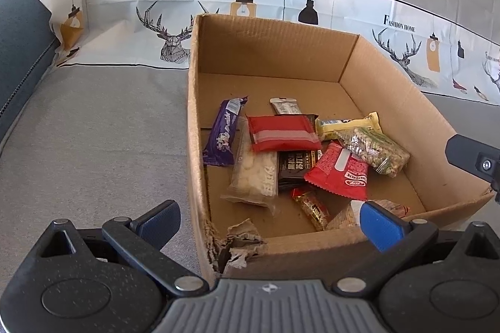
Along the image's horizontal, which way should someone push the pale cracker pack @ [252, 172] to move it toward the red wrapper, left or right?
Right
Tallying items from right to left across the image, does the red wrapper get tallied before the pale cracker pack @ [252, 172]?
Yes
